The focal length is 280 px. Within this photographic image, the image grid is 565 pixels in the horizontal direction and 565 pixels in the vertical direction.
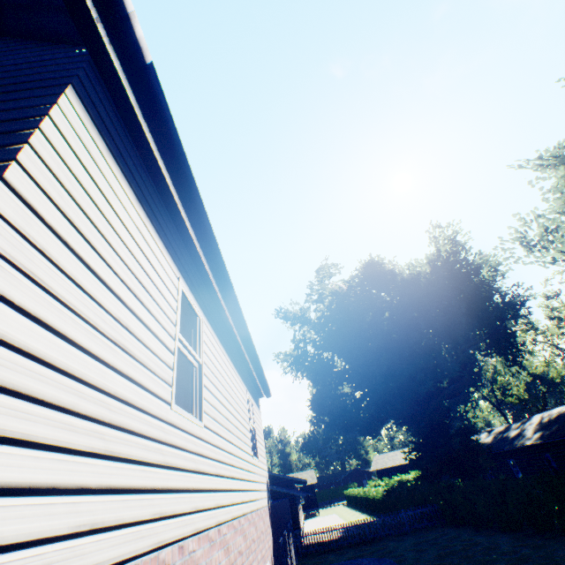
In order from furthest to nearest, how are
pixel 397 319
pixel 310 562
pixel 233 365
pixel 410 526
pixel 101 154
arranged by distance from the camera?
1. pixel 397 319
2. pixel 410 526
3. pixel 310 562
4. pixel 233 365
5. pixel 101 154

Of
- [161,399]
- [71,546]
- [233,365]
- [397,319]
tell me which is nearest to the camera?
[71,546]

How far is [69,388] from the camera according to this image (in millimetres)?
1464

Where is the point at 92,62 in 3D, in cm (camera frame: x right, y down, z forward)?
(-157, -182, 233)

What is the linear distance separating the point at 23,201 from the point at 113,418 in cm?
133

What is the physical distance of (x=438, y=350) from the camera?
1195 inches

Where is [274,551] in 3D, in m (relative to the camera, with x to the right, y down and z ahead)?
(-0.20, 7.19, 7.55)

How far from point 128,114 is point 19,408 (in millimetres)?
2614

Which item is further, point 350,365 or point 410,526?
point 350,365

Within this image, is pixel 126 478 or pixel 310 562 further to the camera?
pixel 310 562

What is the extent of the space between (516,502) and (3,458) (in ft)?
73.5

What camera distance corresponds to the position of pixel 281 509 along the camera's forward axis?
11117mm

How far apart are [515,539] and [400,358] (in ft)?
56.4

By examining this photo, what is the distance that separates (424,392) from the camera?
3189 cm

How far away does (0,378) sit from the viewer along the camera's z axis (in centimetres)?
112

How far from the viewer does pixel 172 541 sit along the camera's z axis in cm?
224

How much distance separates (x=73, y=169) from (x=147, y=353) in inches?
57.7

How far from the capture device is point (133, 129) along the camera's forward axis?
2.78m

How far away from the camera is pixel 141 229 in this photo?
2713 mm

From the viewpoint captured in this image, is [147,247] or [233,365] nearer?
[147,247]

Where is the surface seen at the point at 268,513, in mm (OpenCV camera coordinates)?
(-371, 6266, 7668)

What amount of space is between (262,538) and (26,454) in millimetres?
6921

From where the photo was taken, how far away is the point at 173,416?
268 cm
